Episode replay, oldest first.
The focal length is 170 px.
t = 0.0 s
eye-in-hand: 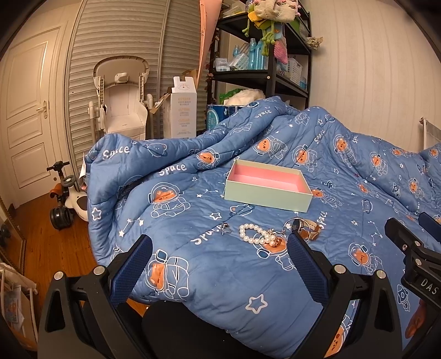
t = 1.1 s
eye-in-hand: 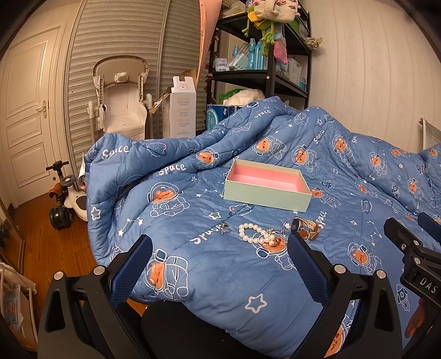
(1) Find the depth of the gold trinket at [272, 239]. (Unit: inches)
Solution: 10.5
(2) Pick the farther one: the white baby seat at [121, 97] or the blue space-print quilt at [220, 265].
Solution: white baby seat
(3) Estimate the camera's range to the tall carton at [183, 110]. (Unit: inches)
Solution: 26.2
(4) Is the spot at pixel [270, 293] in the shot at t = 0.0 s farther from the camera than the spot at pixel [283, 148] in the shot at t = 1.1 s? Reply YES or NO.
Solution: NO
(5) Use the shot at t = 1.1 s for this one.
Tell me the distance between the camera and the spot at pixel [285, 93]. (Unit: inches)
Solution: 47.6
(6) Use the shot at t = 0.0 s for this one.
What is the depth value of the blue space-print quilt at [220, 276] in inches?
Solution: 7.9
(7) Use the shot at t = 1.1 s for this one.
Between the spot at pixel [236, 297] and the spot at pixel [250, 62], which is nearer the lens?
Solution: spot at pixel [236, 297]
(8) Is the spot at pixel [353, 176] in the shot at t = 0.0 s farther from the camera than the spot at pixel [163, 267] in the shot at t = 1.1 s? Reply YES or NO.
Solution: YES
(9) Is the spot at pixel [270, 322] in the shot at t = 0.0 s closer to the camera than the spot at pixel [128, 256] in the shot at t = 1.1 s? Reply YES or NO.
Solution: NO
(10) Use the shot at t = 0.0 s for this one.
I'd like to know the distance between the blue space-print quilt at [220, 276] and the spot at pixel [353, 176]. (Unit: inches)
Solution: 25.0
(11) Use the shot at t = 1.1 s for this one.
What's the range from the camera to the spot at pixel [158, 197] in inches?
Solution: 13.7
